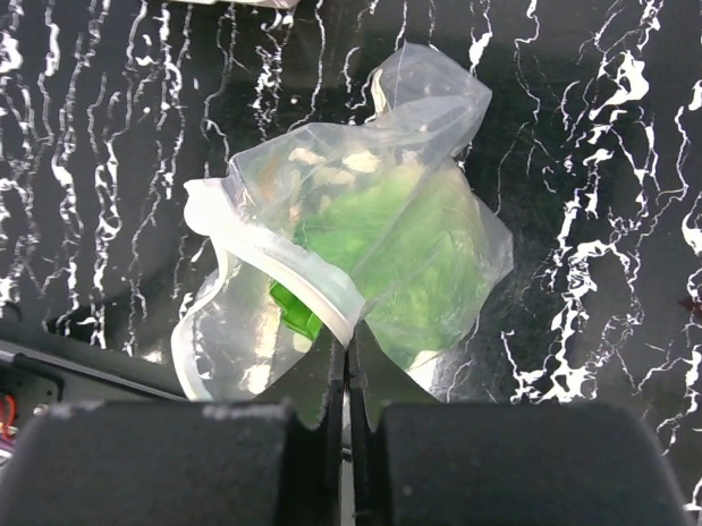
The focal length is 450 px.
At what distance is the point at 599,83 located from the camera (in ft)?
1.191

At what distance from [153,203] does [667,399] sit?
1.675ft

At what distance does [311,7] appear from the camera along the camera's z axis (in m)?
0.404

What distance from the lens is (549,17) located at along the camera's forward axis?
366mm

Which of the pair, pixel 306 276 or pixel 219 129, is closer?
pixel 306 276

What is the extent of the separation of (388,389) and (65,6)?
0.556 m

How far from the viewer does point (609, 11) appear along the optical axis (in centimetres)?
35.7

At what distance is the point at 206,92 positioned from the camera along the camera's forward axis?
43.1cm

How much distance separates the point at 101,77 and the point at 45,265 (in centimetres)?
21.3

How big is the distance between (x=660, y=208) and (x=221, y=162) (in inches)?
15.44

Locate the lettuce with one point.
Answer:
[404, 244]

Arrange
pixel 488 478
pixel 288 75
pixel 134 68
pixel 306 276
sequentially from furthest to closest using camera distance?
pixel 134 68 → pixel 288 75 → pixel 306 276 → pixel 488 478

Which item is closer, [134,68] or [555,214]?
[555,214]

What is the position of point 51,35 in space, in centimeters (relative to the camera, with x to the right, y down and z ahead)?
(-31.2, -23.7, 45.9)

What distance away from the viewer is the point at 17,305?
0.499 meters

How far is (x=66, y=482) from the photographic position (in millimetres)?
30

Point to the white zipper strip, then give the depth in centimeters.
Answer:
(290,271), 9.9 centimeters

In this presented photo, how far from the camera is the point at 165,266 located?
0.457 m

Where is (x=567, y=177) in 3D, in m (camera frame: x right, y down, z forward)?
(0.184, -0.073, 0.374)
